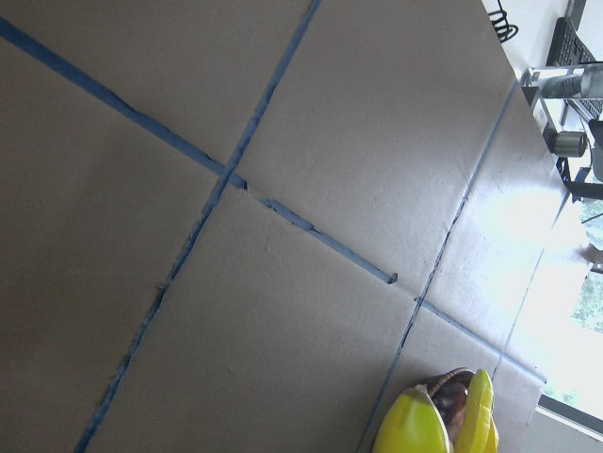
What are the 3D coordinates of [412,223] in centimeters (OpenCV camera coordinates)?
(14.8, -0.8, 59.0)

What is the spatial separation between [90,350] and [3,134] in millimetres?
164

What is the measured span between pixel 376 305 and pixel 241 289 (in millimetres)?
223

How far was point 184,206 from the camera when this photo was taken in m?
0.360

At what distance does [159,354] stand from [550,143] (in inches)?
36.74

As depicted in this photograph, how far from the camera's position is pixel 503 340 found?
2.973ft

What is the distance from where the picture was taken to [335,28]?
1.416 ft

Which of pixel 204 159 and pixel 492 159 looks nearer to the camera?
pixel 204 159

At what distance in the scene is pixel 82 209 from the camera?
0.307 meters

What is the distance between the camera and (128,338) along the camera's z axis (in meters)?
0.350

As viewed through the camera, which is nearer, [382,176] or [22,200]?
[22,200]

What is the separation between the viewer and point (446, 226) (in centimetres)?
65.5

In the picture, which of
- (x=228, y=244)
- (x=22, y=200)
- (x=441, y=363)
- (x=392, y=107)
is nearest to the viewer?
(x=22, y=200)

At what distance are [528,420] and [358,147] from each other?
102.9 cm

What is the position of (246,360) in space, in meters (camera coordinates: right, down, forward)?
(-0.056, 0.131, 0.439)

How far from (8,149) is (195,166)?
0.425ft

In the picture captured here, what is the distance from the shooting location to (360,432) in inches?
23.99

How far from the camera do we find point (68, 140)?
0.293m

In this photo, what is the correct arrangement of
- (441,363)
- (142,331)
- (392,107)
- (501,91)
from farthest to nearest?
(441,363) → (501,91) → (392,107) → (142,331)

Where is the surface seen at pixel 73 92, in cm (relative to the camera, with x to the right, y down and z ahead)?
(-15.1, -9.0, 28.9)

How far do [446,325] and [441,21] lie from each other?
1.491ft

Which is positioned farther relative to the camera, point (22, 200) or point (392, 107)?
point (392, 107)

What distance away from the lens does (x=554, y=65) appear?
0.996 metres
